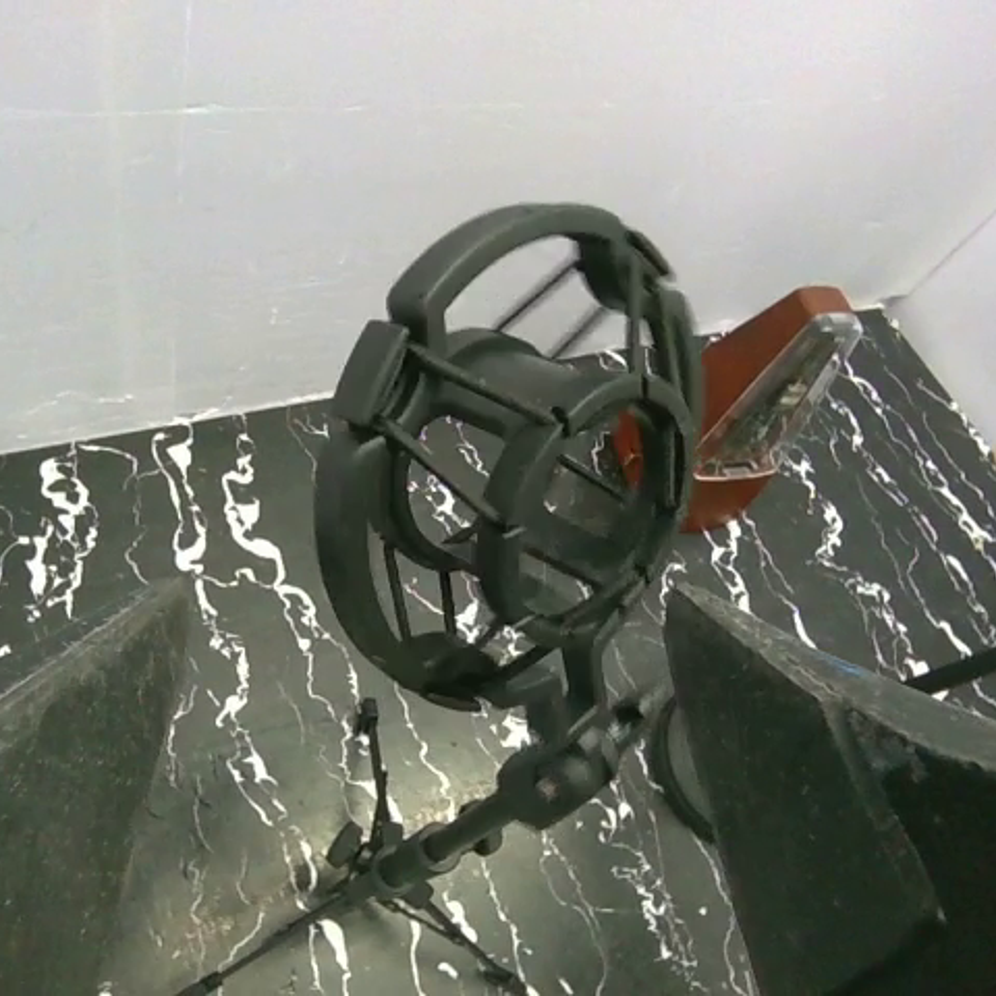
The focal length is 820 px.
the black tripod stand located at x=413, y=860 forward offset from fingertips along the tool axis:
0.9 in.
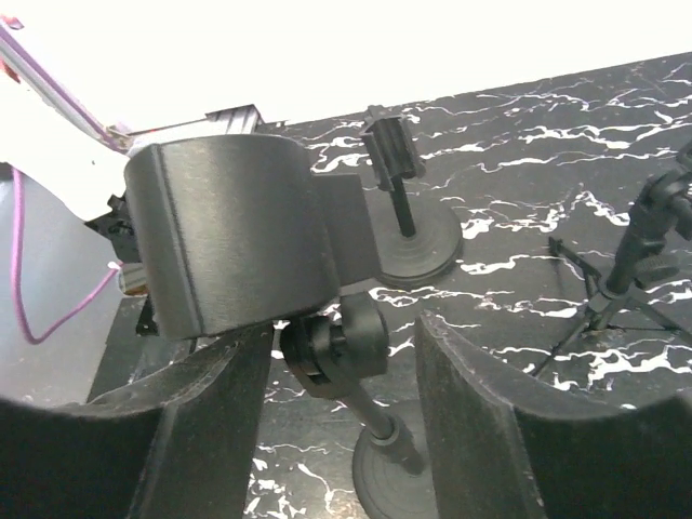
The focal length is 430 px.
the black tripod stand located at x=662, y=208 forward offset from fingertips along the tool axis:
3.3 in.
